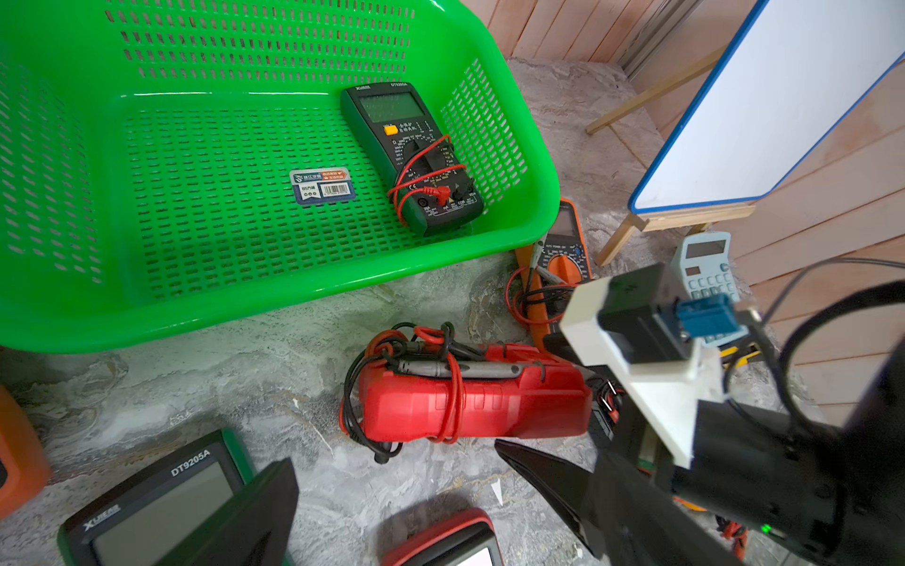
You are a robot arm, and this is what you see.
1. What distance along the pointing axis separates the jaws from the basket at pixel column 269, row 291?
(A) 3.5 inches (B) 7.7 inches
(A)
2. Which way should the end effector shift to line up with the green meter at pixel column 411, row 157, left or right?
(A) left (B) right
(A)
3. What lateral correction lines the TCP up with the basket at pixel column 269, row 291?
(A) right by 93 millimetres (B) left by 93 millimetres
(B)
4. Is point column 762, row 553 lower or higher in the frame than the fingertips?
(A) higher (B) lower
(B)
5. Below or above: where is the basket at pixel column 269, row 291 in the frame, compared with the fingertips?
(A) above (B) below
(A)
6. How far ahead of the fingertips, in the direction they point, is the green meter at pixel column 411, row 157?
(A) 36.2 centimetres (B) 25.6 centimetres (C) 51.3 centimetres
(B)
